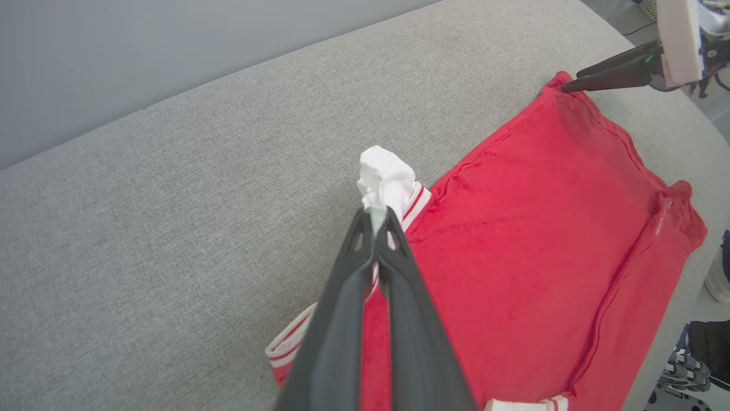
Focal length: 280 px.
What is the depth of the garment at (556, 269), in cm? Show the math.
True span ≈ 24.8 cm
Edges: (448, 171), (646, 351)
Span in pixels = √((646 − 448)² + (351 − 171)²) = 268 px
Depth = focal length × true span ÷ span in pixels = 280 × 24.8 ÷ 268 = 25.9 cm
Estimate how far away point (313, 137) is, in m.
0.251
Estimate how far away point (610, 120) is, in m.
0.333
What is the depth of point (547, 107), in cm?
31.4
